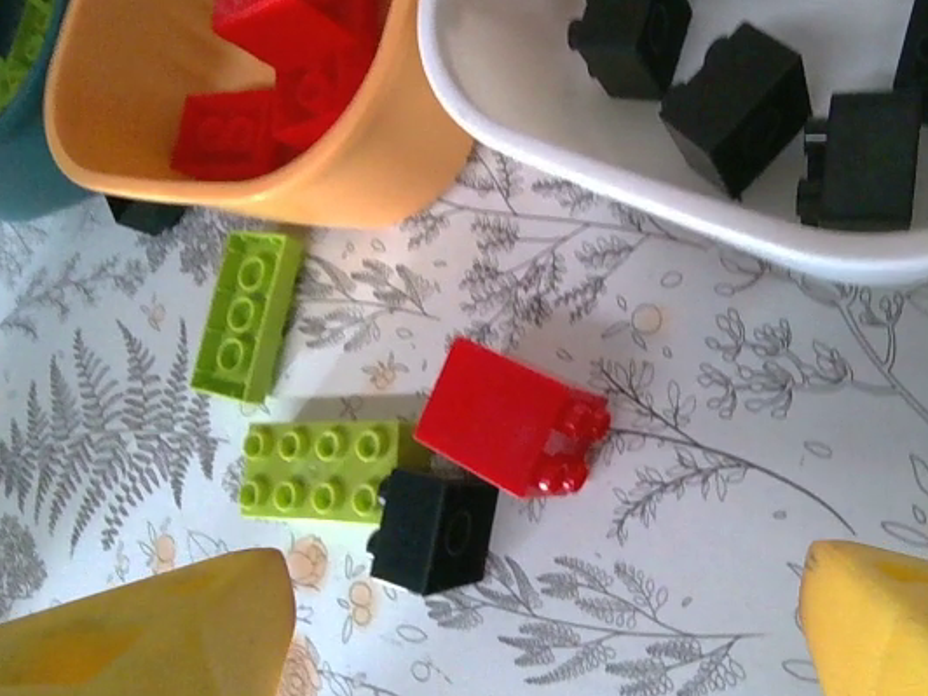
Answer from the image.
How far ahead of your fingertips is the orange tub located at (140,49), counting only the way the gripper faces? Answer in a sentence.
For the fingertips to be even with the orange tub located at (140,49), the arm must advance 220 mm.
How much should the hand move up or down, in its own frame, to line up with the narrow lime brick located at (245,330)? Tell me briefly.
Go 39 mm down.
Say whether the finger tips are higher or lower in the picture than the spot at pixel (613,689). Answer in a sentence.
The finger tips are higher in the picture.
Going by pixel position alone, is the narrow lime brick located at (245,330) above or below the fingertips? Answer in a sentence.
The narrow lime brick located at (245,330) appears above the fingertips in the photo.
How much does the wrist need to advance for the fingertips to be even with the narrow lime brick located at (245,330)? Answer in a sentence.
The axial distance from the jaws to the narrow lime brick located at (245,330) is 161 mm.
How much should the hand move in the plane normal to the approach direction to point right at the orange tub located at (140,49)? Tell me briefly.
Shift 158 mm left and 56 mm up.
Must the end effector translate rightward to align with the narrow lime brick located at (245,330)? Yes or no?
No.
